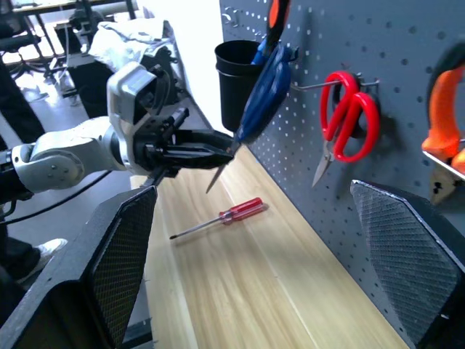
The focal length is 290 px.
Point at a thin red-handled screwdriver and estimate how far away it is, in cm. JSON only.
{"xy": [221, 216], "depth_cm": 50.6}
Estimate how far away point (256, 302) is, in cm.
38.5
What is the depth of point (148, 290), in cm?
40.8
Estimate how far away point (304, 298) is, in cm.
38.4
